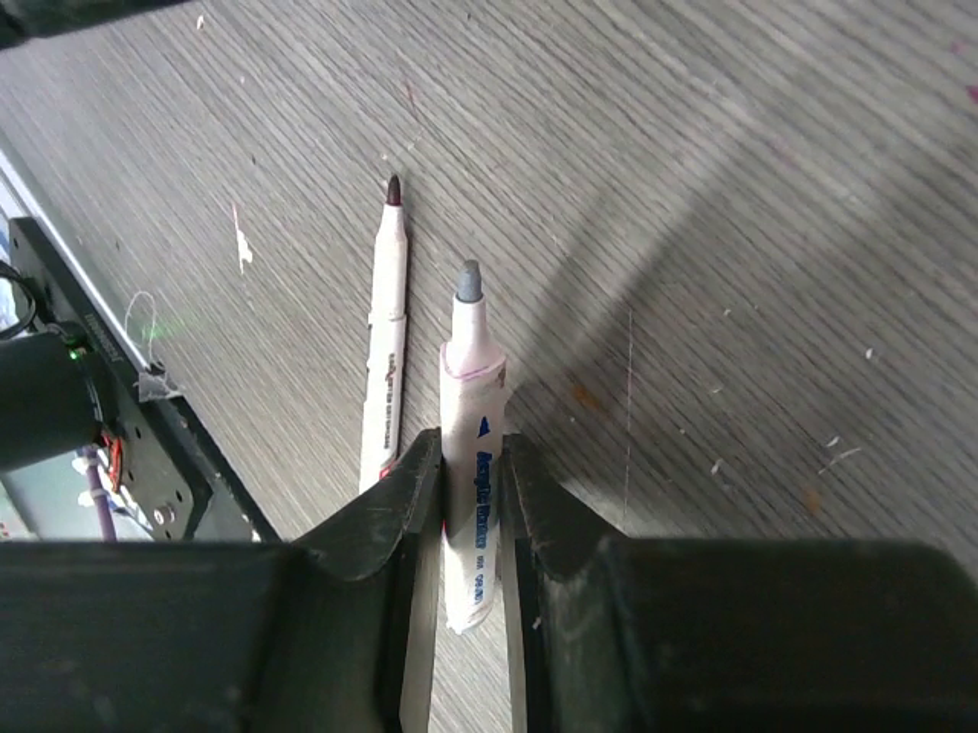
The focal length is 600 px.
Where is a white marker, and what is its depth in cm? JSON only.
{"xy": [474, 359], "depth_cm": 11.3}
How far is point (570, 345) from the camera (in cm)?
13.2
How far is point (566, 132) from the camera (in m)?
0.119
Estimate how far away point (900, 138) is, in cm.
8.7
